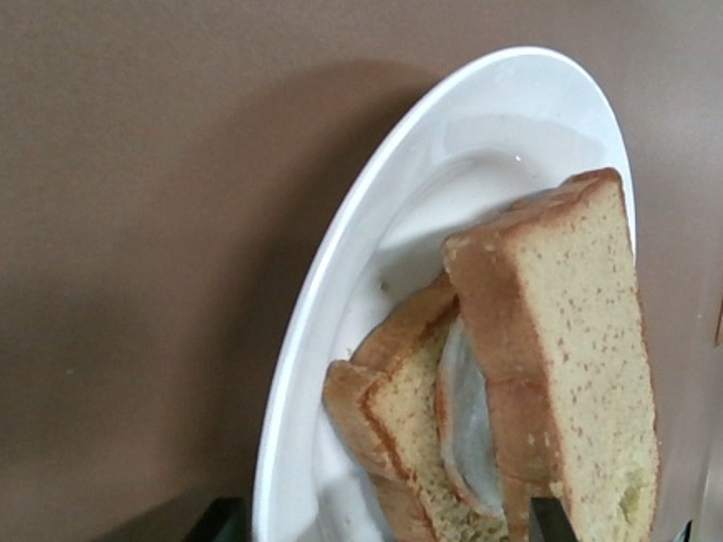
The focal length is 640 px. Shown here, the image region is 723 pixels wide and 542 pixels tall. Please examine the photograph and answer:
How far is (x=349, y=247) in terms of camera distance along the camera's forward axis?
0.439 feet

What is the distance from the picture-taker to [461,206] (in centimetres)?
21.0

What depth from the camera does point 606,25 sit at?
11.79 inches

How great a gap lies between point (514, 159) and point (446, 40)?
45 millimetres

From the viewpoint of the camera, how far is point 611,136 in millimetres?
238

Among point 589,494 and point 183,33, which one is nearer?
point 183,33

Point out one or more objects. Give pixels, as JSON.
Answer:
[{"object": "plate", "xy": [390, 241]}]

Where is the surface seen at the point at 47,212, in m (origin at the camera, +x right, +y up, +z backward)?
(-0.058, 0.011, -0.125)

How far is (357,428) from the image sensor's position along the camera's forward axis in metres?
0.17

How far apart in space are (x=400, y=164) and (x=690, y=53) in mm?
359

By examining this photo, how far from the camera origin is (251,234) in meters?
0.16

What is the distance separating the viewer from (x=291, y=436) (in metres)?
0.13

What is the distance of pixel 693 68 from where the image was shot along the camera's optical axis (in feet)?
1.39

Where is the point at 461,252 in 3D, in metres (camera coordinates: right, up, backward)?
(0.024, 0.004, -0.154)

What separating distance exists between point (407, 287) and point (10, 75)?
0.384ft

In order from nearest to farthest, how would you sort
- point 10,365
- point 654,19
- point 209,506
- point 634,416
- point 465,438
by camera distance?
point 10,365 < point 209,506 < point 465,438 < point 634,416 < point 654,19

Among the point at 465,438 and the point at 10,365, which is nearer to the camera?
the point at 10,365

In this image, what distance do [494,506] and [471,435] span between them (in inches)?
1.11
